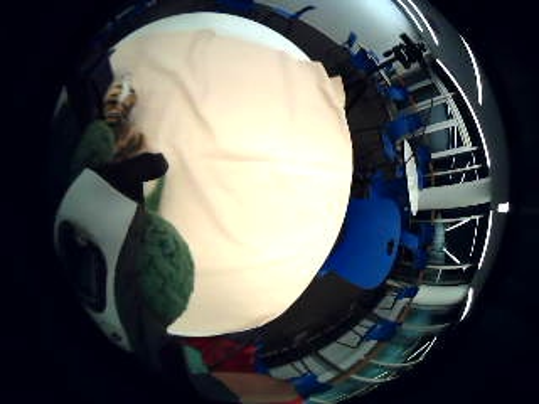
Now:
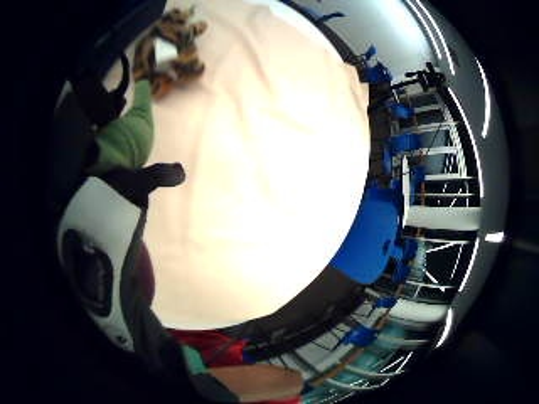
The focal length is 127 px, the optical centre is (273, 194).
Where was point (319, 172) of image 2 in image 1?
[279, 197]
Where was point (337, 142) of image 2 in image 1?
[302, 157]
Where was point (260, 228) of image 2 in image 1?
[222, 259]
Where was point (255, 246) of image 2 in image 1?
[222, 274]
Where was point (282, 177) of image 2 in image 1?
[235, 214]
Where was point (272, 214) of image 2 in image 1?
[231, 247]
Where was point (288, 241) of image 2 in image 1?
[255, 267]
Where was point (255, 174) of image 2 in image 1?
[207, 217]
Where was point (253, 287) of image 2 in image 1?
[230, 304]
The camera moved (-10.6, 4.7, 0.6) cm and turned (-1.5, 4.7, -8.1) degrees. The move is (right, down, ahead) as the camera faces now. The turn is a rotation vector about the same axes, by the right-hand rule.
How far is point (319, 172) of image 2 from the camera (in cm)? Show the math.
Match in image 1: (279, 197)
Lens distortion: small
Corrected for the turn = (279, 197) rotated by (1.5, -4.7, 8.1) degrees = (268, 194)
Disparity in x = 268 - 319 = -51 px
Pixels from centre = 268 - 273 = -5 px
Depth = (focal length * move right - pixels from centre * move ahead) / disparity = (127 * (-10.6) - (-5) * 0.6) / (-51) = (-1346.2 - (-3)) / (-51) = -1343.2 / (-51) = 26.3 cm
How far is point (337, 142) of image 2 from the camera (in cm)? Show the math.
Match in image 1: (302, 157)
Lens distortion: too large to triangulate
Depth ≈ 28.7 cm
